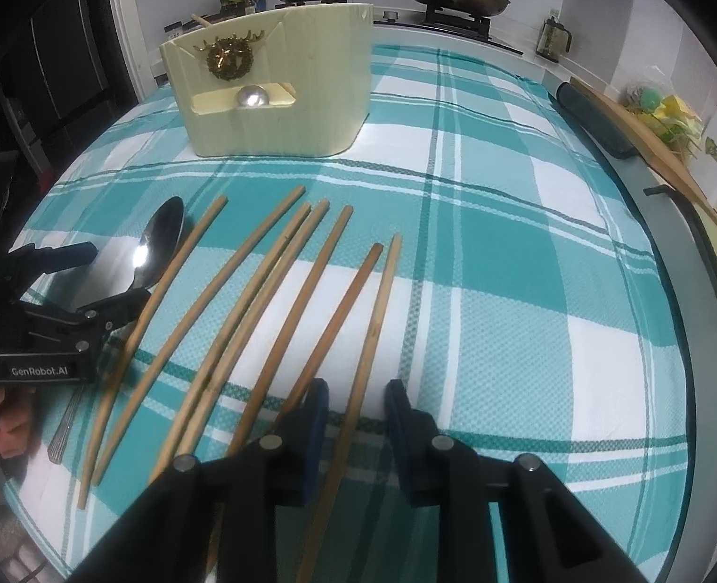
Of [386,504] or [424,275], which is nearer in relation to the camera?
[386,504]

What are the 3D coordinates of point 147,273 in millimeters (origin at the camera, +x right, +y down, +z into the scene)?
(-131, -14, 146)

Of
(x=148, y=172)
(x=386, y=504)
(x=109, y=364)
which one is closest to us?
(x=386, y=504)

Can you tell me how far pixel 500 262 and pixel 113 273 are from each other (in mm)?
265

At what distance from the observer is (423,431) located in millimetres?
78

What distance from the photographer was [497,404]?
11.8cm

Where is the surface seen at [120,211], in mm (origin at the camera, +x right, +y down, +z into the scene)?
(-217, -78, 192)

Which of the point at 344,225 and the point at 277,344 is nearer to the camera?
the point at 277,344

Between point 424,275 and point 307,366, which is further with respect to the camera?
point 424,275

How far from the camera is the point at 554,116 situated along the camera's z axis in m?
0.335

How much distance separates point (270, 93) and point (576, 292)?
24.9 cm

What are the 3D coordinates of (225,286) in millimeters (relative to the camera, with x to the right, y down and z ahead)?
(-74, -4, 151)

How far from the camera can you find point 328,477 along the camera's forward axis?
0.102 metres

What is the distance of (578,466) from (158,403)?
220 millimetres

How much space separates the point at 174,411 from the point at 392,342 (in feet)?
0.375

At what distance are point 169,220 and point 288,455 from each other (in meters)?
0.159

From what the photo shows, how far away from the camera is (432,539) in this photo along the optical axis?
0.086 m

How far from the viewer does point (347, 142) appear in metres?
0.213

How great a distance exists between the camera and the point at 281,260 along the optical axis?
0.154 meters

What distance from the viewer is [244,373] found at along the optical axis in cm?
12.5

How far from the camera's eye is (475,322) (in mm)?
140

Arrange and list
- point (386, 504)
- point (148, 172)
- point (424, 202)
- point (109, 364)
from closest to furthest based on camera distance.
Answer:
point (386, 504) → point (109, 364) → point (424, 202) → point (148, 172)

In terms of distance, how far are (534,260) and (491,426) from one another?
0.111 meters
